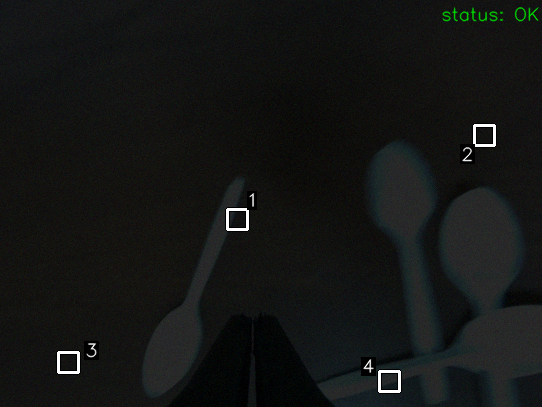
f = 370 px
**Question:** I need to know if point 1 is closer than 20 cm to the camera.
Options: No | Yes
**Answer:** No

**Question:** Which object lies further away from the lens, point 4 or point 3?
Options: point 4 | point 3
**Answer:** point 3

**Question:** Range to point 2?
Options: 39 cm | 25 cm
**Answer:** 25 cm

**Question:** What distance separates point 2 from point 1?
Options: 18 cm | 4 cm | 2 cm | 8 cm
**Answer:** 18 cm

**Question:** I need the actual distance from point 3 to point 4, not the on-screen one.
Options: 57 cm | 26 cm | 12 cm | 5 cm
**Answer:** 26 cm

